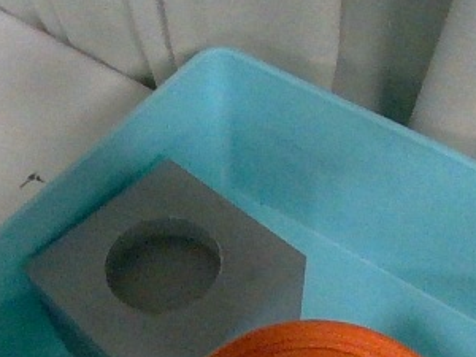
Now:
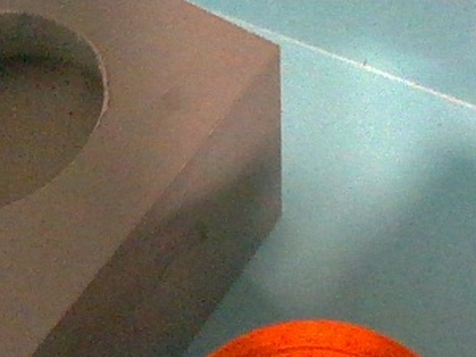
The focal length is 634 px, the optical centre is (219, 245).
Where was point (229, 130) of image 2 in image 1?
[275, 292]
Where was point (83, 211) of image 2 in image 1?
[204, 318]
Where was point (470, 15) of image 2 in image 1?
[417, 245]
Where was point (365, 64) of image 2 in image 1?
[361, 258]
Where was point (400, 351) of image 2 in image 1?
moved
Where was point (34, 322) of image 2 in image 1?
out of view
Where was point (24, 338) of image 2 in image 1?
out of view
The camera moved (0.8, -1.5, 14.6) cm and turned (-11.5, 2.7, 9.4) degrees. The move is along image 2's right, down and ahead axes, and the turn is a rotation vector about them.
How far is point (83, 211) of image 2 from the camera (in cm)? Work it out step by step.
Match in image 1: (204, 318)
Lens distortion: small
Corrected for the turn = (204, 318) rotated by (11.5, -2.7, -9.4) degrees = (176, 195)
Parallax in x = 176 - 83 = 93 px
Pixels from centre = 176 - 219 = -43 px
Depth = (focal length * move right - pixels from centre * move ahead) / parallax = (634 * 0.8 - (-43) * 14.6) / 93 = (507.2 - (-627.8)) / 93 = 1135 / 93 = 12.2 cm
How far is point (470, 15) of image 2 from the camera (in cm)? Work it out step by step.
Match in image 1: (417, 245)
Lens distortion: small
Corrected for the turn = (417, 245) rotated by (11.5, -2.7, -9.4) degrees = (376, 87)
Parallax in x = 376 - 470 = -94 px
Pixels from centre = 376 - 219 = 157 px
Depth = (focal length * move right - pixels from centre * move ahead) / parallax = (634 * 0.8 - 157 * 14.6) / (-94) = (507.2 - 2292.2) / (-94) = -1785 / (-94) = 19.0 cm
